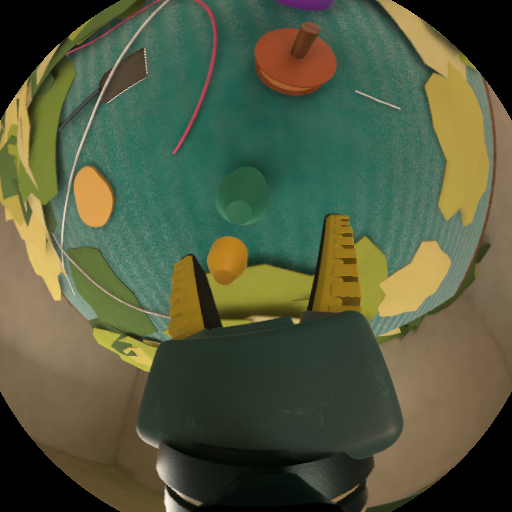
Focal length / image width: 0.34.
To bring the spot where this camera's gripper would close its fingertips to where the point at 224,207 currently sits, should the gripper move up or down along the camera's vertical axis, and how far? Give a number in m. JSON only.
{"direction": "up", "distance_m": 0.041}

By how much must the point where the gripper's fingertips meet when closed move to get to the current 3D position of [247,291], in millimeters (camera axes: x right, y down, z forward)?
(-22, 86, 248)

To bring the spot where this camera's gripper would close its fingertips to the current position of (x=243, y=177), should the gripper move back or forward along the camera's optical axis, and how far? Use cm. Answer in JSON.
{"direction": "forward", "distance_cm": 3.1}

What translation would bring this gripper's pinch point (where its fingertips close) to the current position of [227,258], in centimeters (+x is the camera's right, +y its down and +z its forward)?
(-1.7, 0.7, -5.6)

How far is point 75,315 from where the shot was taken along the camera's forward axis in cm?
150.3

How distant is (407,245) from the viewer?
1.128ft

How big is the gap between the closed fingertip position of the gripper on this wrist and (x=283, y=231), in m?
0.202

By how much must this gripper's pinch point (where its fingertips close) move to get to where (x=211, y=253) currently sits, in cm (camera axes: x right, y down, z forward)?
(-2.6, 0.5, -5.2)

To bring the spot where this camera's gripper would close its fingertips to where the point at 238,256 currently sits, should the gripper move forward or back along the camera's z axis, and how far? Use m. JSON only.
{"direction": "back", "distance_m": 0.053}

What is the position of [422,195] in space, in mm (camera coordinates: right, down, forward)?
(399, -145, 264)

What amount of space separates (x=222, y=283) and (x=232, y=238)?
25mm

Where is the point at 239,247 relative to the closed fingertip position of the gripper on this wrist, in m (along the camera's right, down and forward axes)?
(-0.012, 0.001, -0.049)

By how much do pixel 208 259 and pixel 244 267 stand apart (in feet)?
0.064

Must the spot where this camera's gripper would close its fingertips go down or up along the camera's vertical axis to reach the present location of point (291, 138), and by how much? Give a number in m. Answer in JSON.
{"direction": "up", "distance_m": 0.184}

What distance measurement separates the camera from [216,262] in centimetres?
8.4

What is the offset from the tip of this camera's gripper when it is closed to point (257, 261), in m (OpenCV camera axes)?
(0.000, 0.018, 0.232)

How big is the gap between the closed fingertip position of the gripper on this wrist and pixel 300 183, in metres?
0.196

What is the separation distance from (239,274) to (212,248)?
0.020 metres

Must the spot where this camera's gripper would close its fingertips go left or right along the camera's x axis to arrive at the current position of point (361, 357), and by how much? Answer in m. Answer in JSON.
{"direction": "right", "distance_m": 0.023}

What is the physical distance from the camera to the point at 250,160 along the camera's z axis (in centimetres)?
25.7
